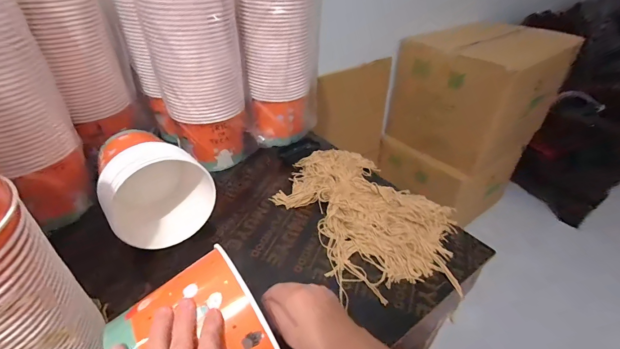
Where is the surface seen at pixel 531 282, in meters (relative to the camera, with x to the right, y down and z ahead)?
(0.989, 0.485, 1.433)

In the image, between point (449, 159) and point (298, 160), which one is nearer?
point (298, 160)

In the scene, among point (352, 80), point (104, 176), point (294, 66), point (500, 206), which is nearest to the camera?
point (104, 176)

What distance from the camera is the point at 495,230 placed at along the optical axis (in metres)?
1.466

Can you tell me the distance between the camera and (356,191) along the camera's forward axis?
24.51 inches

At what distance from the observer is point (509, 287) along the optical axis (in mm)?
1504

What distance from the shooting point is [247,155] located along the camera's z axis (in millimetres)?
781

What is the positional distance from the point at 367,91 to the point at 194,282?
176.5 cm

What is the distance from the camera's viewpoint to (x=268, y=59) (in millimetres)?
691

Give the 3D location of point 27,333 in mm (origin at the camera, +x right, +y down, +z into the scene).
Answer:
(-267, 150, 291)

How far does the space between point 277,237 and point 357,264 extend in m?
0.150

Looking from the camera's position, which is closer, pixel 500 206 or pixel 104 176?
pixel 104 176

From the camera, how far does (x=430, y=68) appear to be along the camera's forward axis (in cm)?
141.9

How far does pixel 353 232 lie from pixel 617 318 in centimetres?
144.8

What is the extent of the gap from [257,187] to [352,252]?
0.261 m

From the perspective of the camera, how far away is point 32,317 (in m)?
0.296

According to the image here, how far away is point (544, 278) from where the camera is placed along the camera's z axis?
140.4 centimetres

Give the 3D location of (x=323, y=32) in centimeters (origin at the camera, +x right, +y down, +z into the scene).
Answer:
(7.8, -81.6, 183.3)

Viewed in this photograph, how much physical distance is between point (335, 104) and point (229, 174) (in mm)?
1478

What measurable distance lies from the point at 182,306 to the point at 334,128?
197.0 cm

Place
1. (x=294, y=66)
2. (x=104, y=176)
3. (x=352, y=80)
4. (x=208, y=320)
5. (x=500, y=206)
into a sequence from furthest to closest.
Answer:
(x=352, y=80) > (x=500, y=206) > (x=294, y=66) > (x=104, y=176) > (x=208, y=320)

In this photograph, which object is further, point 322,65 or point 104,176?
point 322,65

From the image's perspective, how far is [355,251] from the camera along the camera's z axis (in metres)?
0.552
